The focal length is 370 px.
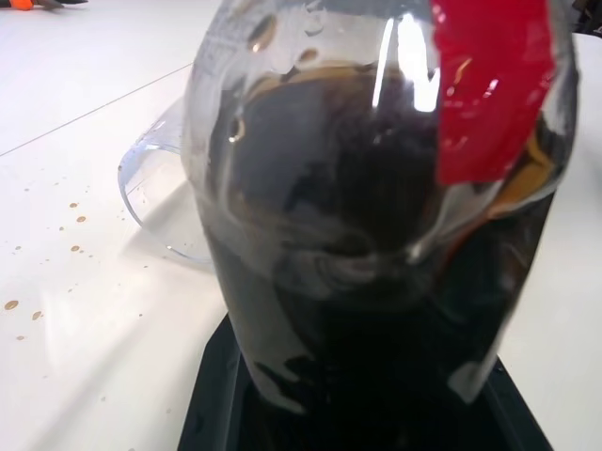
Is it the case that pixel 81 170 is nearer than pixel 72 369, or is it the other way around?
pixel 72 369

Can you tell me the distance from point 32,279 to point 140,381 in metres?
0.072

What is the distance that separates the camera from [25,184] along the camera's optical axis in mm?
202

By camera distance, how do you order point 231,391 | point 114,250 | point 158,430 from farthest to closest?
1. point 114,250
2. point 158,430
3. point 231,391

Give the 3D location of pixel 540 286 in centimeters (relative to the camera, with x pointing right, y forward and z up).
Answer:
(10.0, 15.1, -2.3)

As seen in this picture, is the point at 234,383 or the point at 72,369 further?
the point at 72,369

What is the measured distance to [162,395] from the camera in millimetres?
122

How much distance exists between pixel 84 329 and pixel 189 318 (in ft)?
0.127

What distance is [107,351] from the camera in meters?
0.132

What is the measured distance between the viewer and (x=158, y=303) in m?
0.148

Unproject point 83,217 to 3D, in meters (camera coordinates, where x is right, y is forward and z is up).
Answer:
(-0.108, 0.185, 0.006)

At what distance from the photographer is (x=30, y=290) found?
151 mm

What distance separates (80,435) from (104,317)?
4.3cm

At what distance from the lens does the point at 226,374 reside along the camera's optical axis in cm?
6.4

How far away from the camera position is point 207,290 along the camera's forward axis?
0.154m

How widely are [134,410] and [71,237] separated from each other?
0.313 ft

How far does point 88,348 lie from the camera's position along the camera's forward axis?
13.3 centimetres
